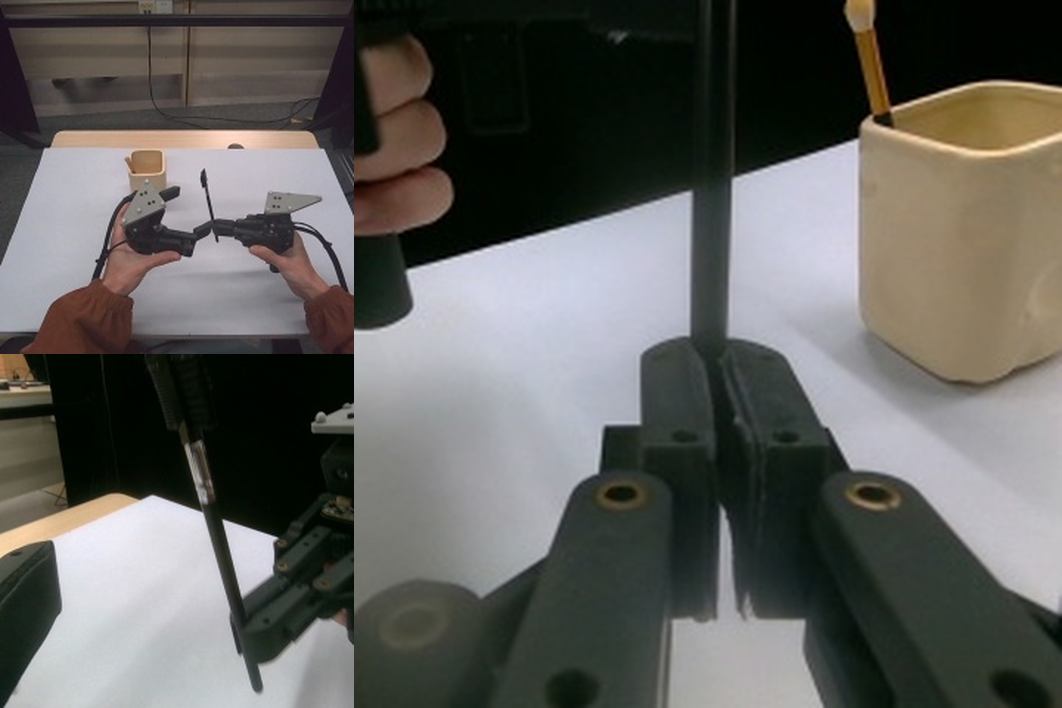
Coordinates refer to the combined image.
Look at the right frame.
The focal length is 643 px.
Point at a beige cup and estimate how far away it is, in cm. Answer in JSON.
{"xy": [986, 222], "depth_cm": 23.9}
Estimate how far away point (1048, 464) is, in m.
0.24
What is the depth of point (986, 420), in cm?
27.1
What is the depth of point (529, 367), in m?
0.37
